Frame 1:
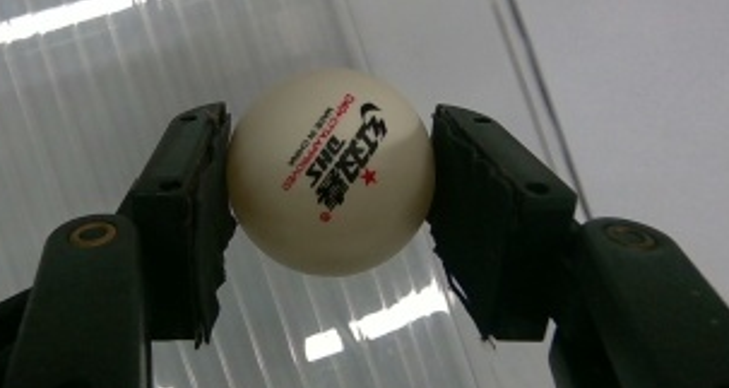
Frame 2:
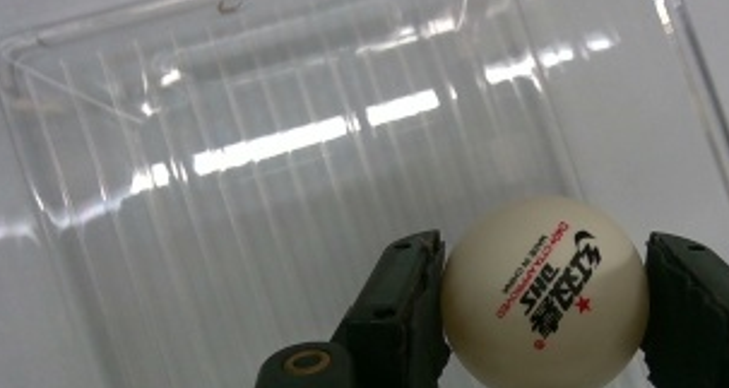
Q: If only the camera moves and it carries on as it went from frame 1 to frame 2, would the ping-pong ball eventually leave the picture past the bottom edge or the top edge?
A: the bottom edge
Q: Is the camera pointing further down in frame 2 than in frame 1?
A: no
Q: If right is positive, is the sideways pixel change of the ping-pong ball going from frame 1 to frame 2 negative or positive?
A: positive
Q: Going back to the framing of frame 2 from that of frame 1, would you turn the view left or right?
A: left
